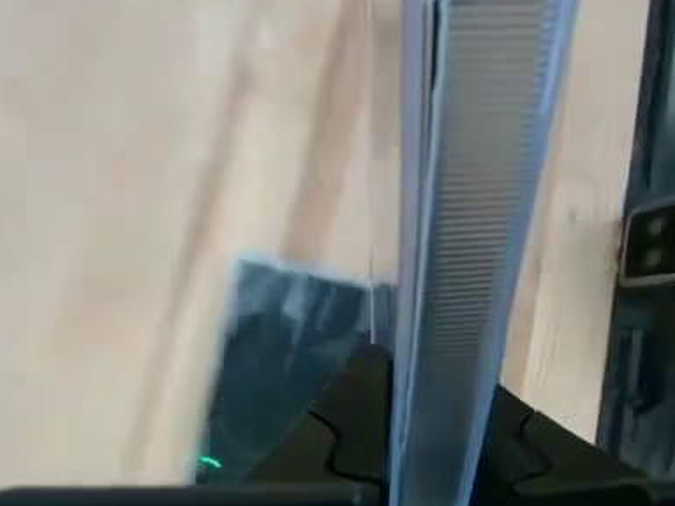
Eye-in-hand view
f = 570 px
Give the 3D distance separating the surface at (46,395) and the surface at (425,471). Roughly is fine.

10 in

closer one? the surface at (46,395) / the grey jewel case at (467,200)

The grey jewel case at (467,200)

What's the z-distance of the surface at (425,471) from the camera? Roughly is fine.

3 in

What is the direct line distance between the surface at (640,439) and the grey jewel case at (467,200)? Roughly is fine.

13 in

